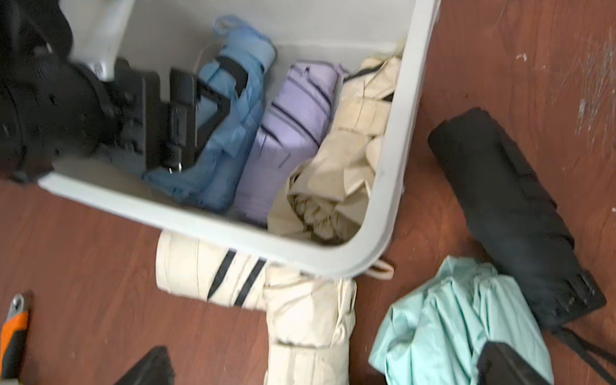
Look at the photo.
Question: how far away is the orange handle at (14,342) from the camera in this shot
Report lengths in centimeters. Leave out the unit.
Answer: 44

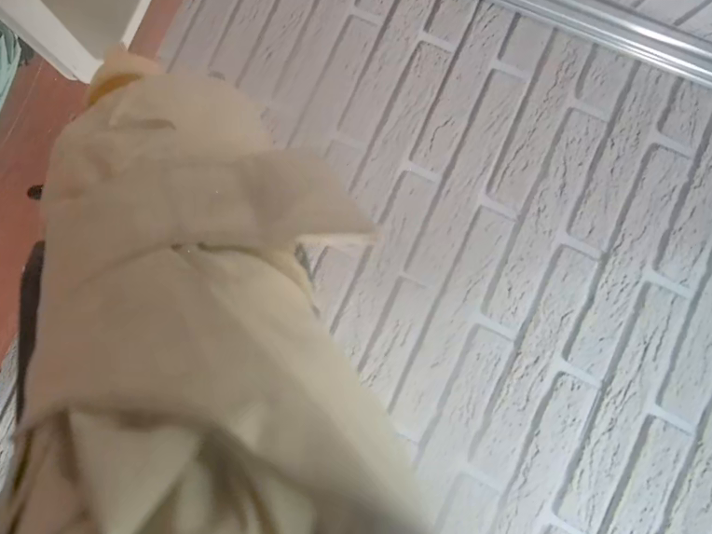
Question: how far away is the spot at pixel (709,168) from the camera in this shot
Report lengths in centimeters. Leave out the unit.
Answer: 83

